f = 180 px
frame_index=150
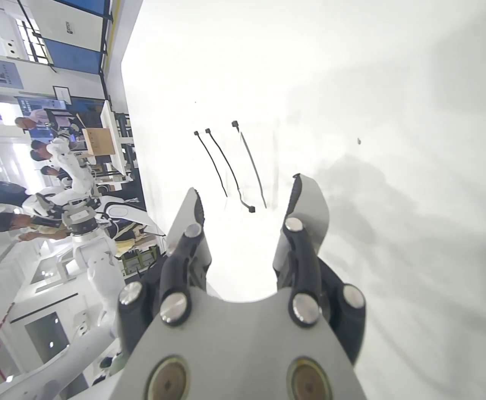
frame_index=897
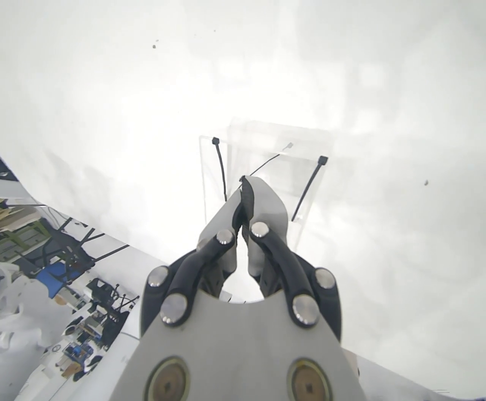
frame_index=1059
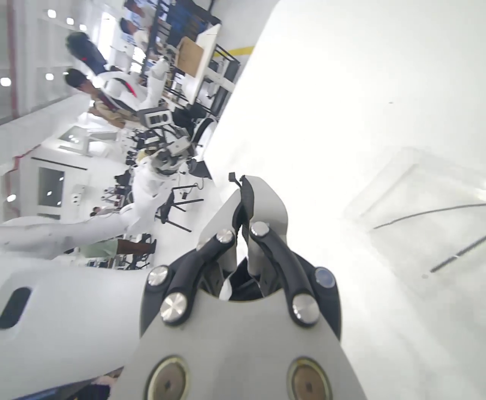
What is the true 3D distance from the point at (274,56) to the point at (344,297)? 58.0 cm
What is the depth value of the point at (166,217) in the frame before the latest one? 27.3 cm
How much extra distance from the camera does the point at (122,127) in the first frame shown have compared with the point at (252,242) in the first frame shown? 187.4 cm
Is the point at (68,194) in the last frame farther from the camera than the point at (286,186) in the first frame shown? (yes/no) yes
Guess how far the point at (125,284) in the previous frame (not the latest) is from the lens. 321.7 cm
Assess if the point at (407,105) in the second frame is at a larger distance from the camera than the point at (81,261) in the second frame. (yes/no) no
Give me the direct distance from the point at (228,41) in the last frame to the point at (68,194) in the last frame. 509.0 cm
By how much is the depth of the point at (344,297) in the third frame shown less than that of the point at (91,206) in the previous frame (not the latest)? 14.5 cm
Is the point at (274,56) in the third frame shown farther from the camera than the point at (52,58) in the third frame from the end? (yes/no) no
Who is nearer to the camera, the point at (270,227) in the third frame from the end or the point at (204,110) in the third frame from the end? the point at (270,227) in the third frame from the end
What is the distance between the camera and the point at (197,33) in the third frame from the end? 22.8 cm
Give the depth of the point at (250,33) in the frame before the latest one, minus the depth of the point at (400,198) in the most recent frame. -8.0 cm
